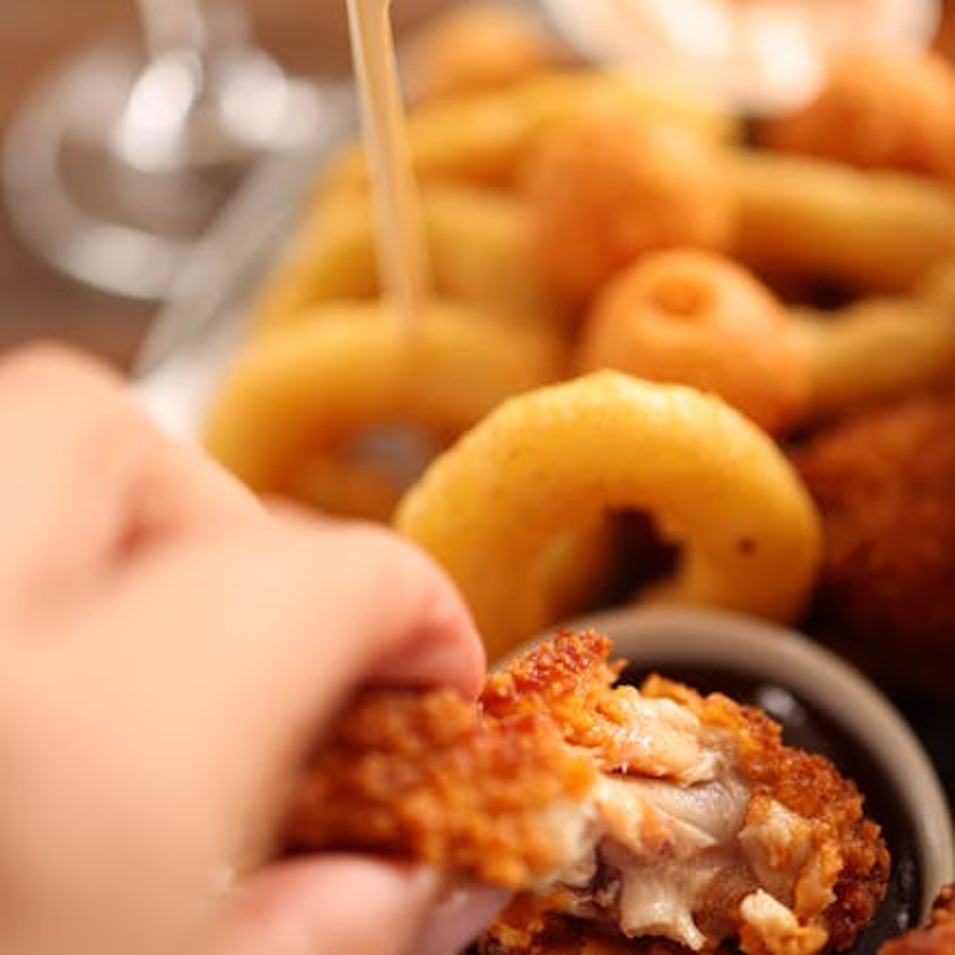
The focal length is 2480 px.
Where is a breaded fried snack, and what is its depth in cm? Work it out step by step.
Pixel: (605, 827)
Opposite edges: (318, 749), (879, 897)
Apparent span = √((879 − 318)² + (897 − 749)²) = 580 px
True span ≈ 7.6 cm
Distance from the camera = focal length × true span ÷ apparent span = 2480 × 7.6 ÷ 580 = 32.5 cm
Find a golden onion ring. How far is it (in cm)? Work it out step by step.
Pixel: (608, 475)
Opposite edges: (403, 501), (812, 505)
Apparent span = √((812 − 403)² + (505 − 501)²) = 409 px
True span ≈ 6.0 cm
Distance from the camera = focal length × true span ÷ apparent span = 2480 × 6.0 ÷ 409 = 36.4 cm
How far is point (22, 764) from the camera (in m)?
0.241
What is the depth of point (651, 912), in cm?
32.2
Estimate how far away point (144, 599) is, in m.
0.256
